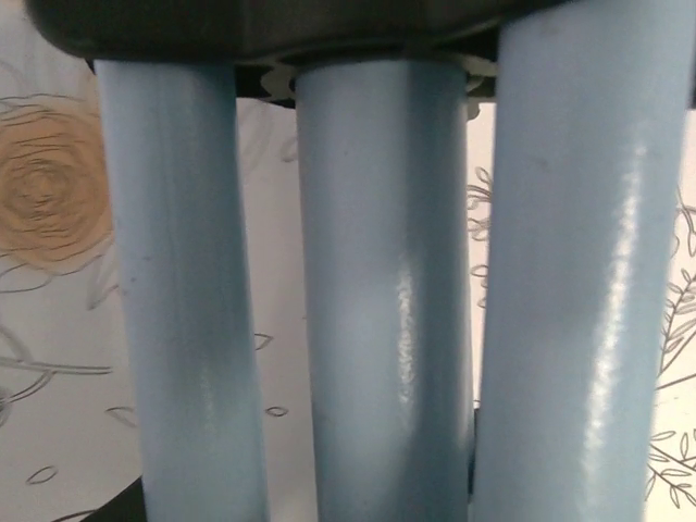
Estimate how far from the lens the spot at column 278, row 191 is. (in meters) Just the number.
0.113
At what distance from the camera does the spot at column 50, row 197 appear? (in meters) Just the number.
0.111
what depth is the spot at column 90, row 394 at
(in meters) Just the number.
0.110
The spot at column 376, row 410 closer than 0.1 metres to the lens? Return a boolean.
True
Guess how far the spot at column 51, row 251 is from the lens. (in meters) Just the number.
0.111
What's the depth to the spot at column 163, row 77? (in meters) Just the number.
0.053
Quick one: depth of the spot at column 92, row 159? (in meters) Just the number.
0.111
